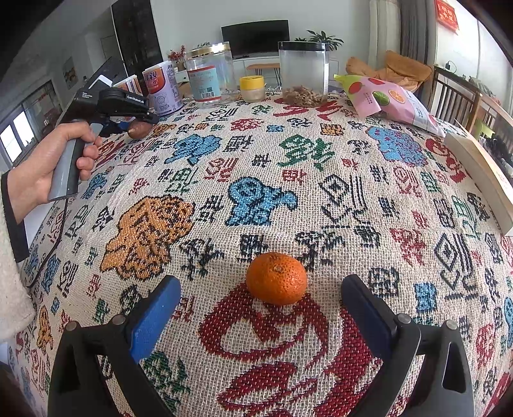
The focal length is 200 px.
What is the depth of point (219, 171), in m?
0.187
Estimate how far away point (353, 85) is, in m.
0.243
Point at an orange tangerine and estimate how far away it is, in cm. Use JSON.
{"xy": [276, 277], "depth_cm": 9.0}
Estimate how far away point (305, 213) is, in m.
0.147
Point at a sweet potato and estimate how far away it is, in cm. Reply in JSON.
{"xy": [138, 129], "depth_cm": 26.0}
